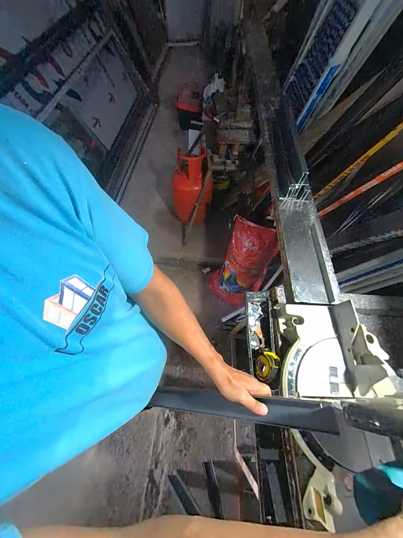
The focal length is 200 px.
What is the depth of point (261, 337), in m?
0.618
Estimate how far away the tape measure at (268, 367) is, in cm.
56.1
